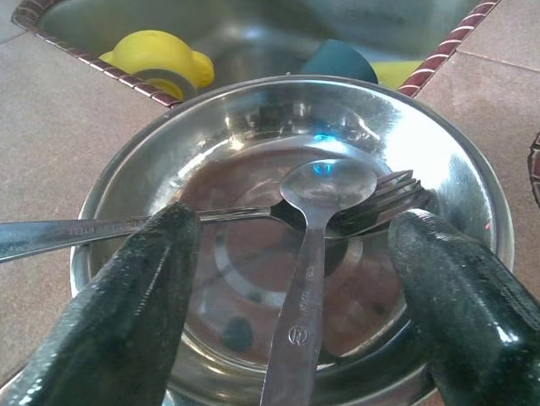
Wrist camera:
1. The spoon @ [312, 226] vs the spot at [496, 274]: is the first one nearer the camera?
No.
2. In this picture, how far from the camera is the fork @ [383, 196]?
Approx. 0.144 m.
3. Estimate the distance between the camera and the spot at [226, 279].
Approx. 0.147 m.
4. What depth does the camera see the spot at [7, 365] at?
Approx. 0.132 m.
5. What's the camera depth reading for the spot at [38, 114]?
Approx. 0.232 m.
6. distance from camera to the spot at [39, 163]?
Approx. 0.201 m.
